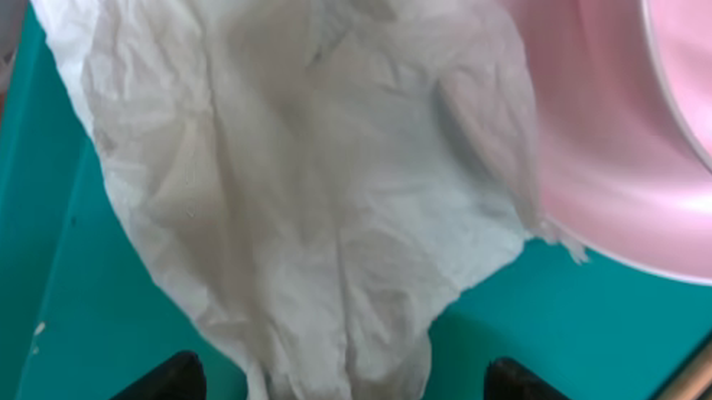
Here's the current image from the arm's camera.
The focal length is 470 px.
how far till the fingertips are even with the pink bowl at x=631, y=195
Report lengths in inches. Approx. 1.8 in
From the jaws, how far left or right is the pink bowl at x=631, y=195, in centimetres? Right 7.9 cm
